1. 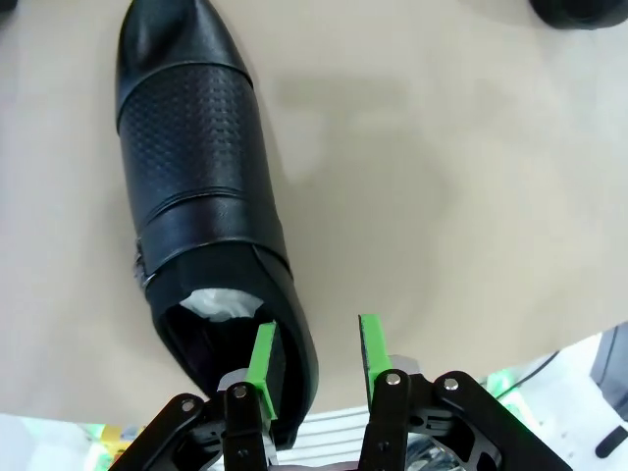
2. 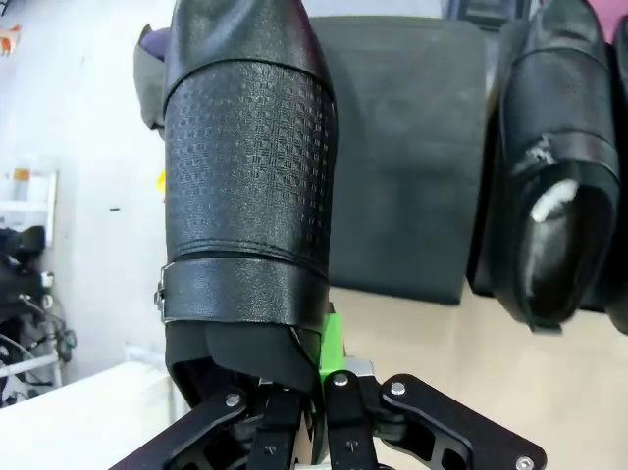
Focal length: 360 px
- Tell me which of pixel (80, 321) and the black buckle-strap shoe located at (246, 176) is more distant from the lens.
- Pixel (80, 321).
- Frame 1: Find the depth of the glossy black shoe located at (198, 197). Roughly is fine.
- Approx. 15 cm.
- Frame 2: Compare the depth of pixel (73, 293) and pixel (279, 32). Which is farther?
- Pixel (73, 293).
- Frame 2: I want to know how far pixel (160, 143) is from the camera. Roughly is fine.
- Approx. 161 cm.
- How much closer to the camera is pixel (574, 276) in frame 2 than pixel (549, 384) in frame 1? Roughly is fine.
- 21 cm.
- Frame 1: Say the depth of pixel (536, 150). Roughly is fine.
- Approx. 22 cm.
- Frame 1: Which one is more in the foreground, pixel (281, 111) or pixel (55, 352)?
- Pixel (281, 111).
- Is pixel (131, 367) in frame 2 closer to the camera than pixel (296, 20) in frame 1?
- No.
